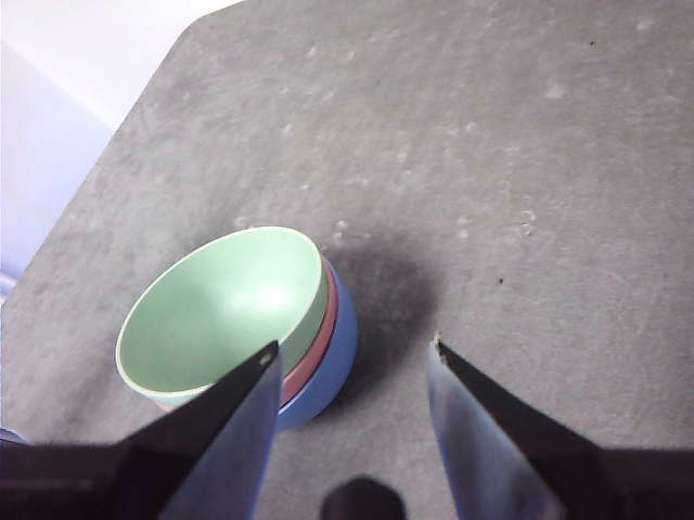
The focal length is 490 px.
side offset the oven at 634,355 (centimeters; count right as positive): No oven in this image.
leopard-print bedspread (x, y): Not found.
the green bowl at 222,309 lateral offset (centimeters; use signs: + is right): -10.7
